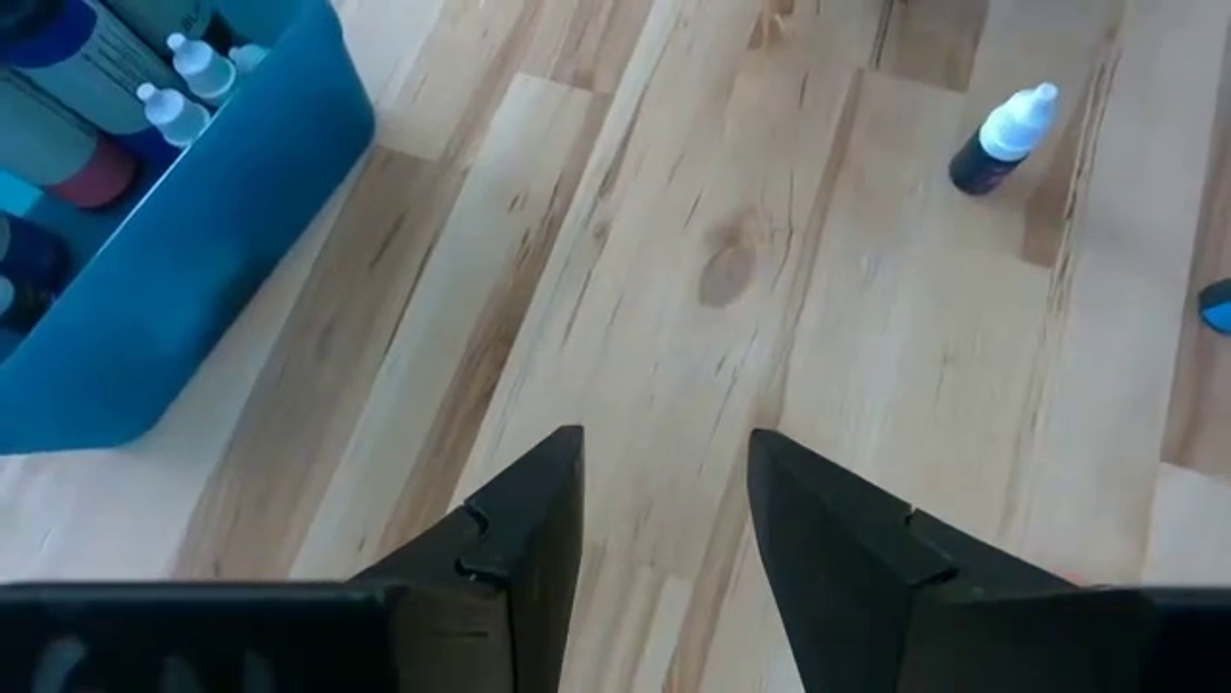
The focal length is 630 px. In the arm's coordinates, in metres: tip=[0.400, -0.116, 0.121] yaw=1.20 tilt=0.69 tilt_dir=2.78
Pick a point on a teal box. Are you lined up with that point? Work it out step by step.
Teal box: pixel (97, 372)
Where the gripper would land if lowered vertically: (656, 517)
Gap right in the image ~ -0.175 m
Gap up in the image ~ 0.041 m
Image right, in the arm's axes = (cos(yaw), sin(yaw)) = (cos(1.20), sin(1.20)) = (0.362, 0.932)
Image up, in the arm's axes = (-sin(yaw), cos(yaw)) = (-0.932, 0.362)
Move = gap right * image right + gap up * image up = -0.175 * (0.362, 0.932) + 0.041 * (-0.932, 0.362) = (-0.102, -0.148) m
Target = tip + move = (0.400, -0.116) + (-0.102, -0.148) = (0.298, -0.264) m
Length of the move = sqrt((-0.102)**2 + (-0.148)**2) = 0.180 m
Lined up (within 0.02 m)? 0.180 >= 0.02, so no
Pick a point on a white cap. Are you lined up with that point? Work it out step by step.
White cap: pixel (1014, 126)
Where the gripper would land if lowered vertically: (656, 517)
Gap right in the image ~ 0.117 m
Gap up in the image ~ 0.116 m
Image right, in the arm's axes = (cos(yaw), sin(yaw)) = (cos(1.20), sin(1.20)) = (0.362, 0.932)
Image up, in the arm's axes = (-sin(yaw), cos(yaw)) = (-0.932, 0.362)
Move = gap right * image right + gap up * image up = 0.117 * (0.362, 0.932) + 0.116 * (-0.932, 0.362) = (-0.066, 0.151) m
Target = tip + move = (0.400, -0.116) + (-0.066, 0.151) = (0.334, 0.035) m
Length of the move = sqrt((-0.066)**2 + 0.151**2) = 0.165 m
Lined up (within 0.02 m)? 0.165 >= 0.02, so no
